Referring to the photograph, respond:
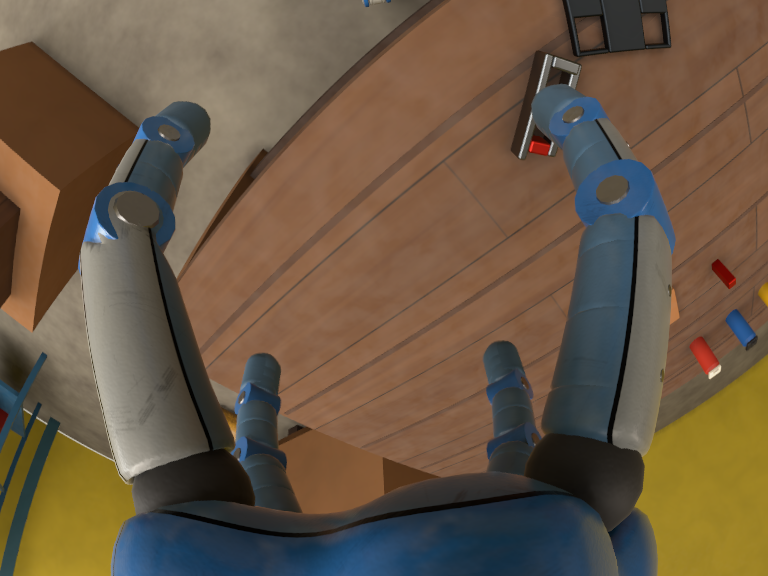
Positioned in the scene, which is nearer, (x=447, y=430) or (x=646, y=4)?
(x=646, y=4)

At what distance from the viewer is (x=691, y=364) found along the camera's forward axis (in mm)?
725

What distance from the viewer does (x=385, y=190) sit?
40.8 centimetres

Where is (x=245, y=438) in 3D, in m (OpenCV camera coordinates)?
(-0.052, 0.057, 0.125)

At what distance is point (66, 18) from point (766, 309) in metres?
2.295

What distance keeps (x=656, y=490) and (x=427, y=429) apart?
3640 millimetres

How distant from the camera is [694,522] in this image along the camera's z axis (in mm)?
2103

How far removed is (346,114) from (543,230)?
0.942 feet

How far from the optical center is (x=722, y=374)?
2.363 m

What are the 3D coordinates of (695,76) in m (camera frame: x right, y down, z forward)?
(0.398, -0.270, 0.296)

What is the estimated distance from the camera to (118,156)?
0.923 m

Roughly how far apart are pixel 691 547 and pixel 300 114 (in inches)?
173.92

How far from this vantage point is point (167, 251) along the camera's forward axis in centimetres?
130.0

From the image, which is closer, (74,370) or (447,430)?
(447,430)

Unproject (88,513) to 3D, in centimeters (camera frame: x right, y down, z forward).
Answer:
(-291.2, 222.2, 231.8)

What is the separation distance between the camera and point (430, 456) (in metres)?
0.883

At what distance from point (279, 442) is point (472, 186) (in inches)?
89.25

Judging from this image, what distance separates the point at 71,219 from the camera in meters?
0.834

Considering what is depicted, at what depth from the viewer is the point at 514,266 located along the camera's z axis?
1.602 feet

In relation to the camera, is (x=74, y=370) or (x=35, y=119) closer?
(x=35, y=119)

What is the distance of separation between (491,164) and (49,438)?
3.998 metres

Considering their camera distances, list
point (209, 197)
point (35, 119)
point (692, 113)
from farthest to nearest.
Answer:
point (209, 197) > point (35, 119) > point (692, 113)

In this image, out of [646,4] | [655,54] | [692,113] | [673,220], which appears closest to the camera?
[646,4]
